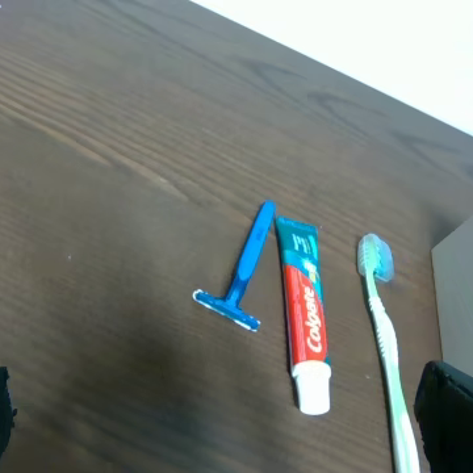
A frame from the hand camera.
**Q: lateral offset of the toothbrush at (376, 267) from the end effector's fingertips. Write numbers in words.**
Thirteen centimetres right

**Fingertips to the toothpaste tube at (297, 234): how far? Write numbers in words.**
Twenty-three centimetres

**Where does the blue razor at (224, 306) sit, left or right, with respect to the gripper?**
Right

